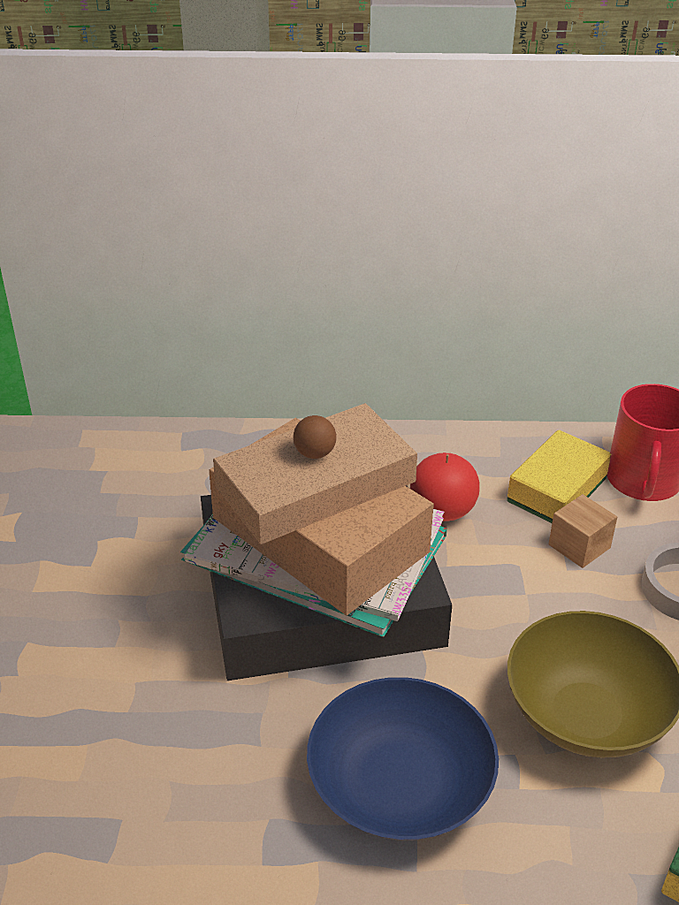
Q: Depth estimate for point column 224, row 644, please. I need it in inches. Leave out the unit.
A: 40.4
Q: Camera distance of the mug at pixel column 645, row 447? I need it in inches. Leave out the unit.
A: 47.9
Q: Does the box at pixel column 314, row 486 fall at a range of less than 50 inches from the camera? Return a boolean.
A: True
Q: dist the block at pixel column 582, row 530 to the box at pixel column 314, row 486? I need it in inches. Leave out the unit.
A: 12.6
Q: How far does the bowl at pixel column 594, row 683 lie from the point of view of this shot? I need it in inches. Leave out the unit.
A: 41.5
